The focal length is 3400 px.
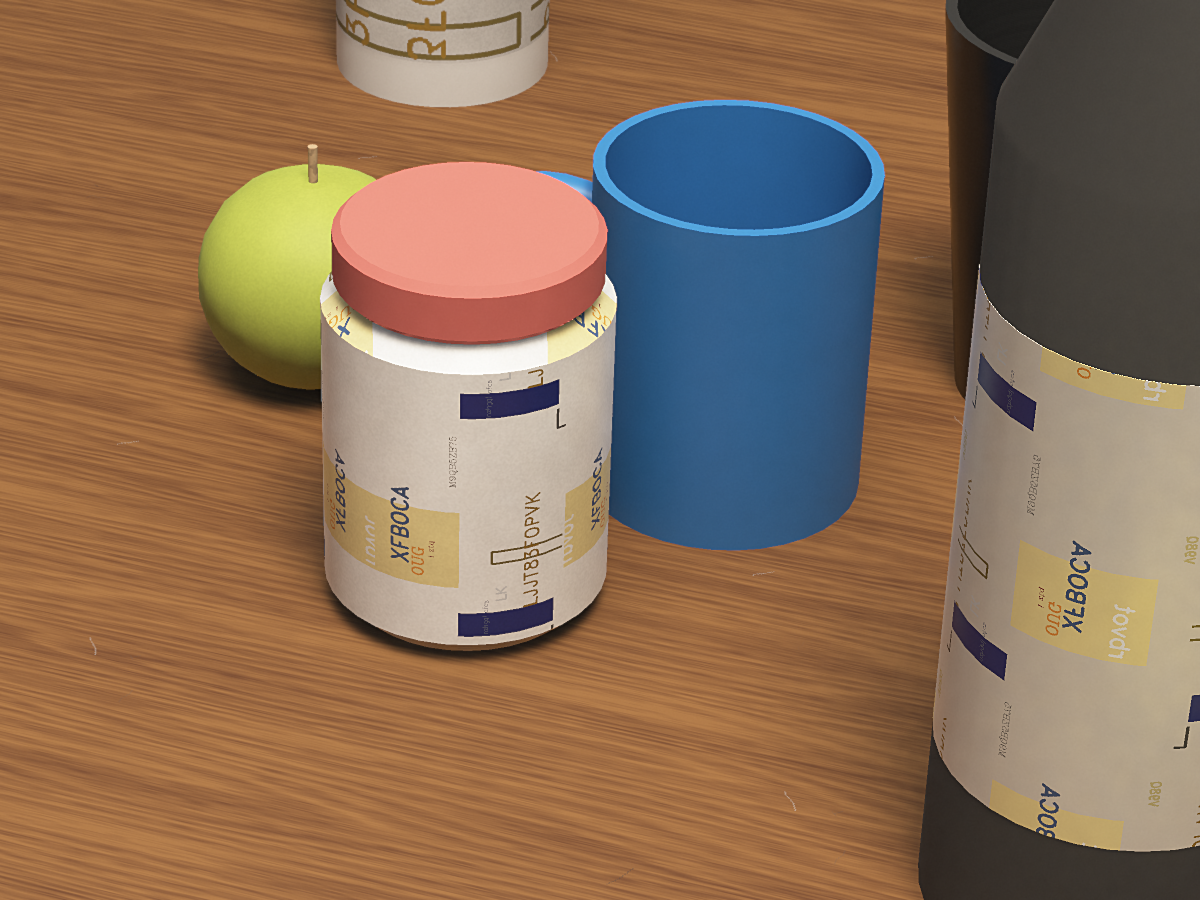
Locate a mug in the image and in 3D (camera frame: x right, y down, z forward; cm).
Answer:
[737, 318], at (3.3, -3.1, 81.0)

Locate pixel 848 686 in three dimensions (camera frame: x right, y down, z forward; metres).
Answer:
(0.058, 0.056, 0.799)

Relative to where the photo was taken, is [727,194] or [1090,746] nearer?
[1090,746]

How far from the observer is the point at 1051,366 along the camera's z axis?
639 millimetres

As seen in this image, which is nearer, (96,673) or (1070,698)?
(1070,698)

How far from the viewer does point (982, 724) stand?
2.265ft

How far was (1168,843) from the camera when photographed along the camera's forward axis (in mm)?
686

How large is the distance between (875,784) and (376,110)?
35.5 cm

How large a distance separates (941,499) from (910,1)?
30.2cm

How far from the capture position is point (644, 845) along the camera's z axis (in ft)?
2.45

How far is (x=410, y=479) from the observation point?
77.6 cm

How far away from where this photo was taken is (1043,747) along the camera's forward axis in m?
0.68

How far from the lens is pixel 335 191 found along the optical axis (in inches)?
34.66

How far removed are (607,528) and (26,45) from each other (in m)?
0.35

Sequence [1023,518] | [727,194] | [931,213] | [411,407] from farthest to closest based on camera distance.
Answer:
[931,213], [727,194], [411,407], [1023,518]

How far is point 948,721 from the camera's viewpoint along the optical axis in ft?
2.31

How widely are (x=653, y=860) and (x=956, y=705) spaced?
0.277 ft

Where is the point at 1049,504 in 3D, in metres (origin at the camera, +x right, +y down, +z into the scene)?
(0.086, 0.010, 0.653)
